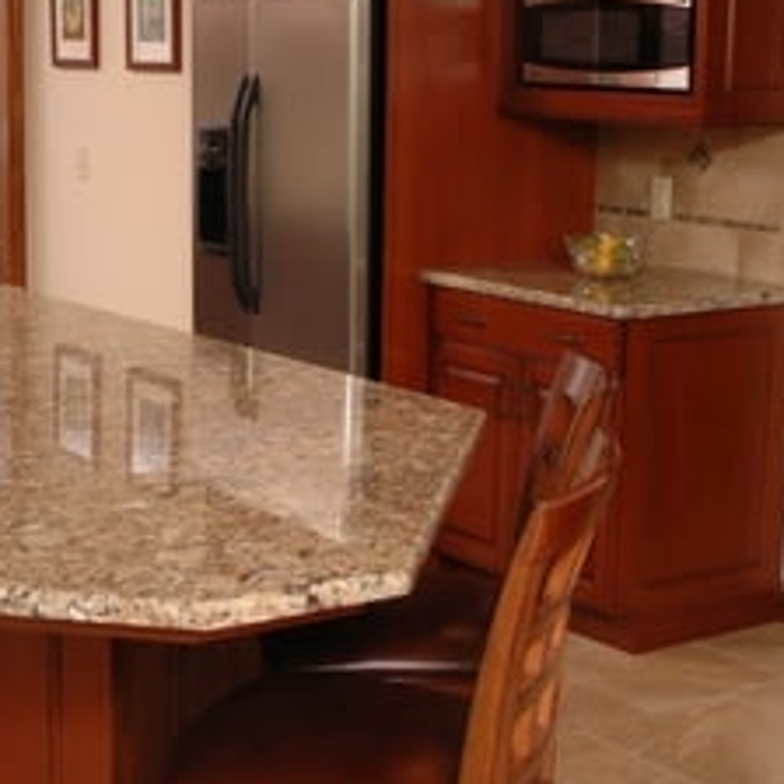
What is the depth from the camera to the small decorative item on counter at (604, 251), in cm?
527.3
